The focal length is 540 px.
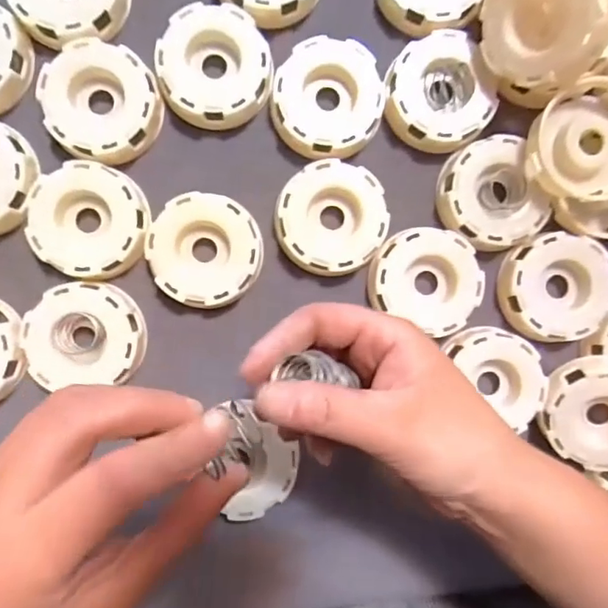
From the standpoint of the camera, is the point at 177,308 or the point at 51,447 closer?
the point at 51,447

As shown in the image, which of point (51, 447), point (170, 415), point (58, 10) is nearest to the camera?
point (51, 447)

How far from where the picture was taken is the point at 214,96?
311 mm

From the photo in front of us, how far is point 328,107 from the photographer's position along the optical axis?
32.8 centimetres

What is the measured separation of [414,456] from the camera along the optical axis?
199 mm

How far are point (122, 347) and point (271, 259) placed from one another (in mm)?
102

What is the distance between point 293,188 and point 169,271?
0.283 feet

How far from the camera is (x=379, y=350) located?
0.717 feet

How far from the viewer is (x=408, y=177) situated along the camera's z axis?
33.7 cm

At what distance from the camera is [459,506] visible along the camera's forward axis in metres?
0.214

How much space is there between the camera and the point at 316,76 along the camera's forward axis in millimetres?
316

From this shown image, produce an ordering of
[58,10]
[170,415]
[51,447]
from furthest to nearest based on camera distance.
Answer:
1. [58,10]
2. [170,415]
3. [51,447]

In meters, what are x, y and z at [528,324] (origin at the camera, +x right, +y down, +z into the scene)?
(0.135, 0.013, 0.324)

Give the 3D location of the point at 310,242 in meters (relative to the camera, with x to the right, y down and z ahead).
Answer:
(0.004, -0.036, 0.316)

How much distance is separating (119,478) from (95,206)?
20.2 cm

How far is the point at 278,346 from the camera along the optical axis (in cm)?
21.9

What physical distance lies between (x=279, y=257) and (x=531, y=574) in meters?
0.209

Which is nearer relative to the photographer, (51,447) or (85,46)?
(51,447)

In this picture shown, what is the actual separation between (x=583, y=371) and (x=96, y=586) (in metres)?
0.279

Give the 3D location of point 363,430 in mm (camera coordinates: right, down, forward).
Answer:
(21, 46, 195)

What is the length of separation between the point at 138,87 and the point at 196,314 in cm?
13.5

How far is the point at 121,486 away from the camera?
15.8 cm
